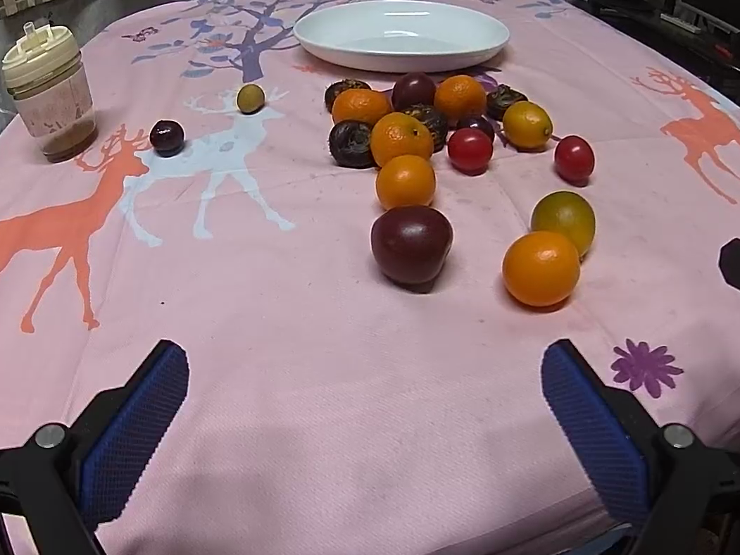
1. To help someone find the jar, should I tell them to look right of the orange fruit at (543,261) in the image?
no
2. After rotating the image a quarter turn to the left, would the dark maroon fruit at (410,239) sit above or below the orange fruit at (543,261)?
below
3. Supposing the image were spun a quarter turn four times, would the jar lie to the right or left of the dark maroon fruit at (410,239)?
left
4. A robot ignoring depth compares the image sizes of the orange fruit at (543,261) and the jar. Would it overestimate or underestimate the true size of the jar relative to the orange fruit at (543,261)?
underestimate
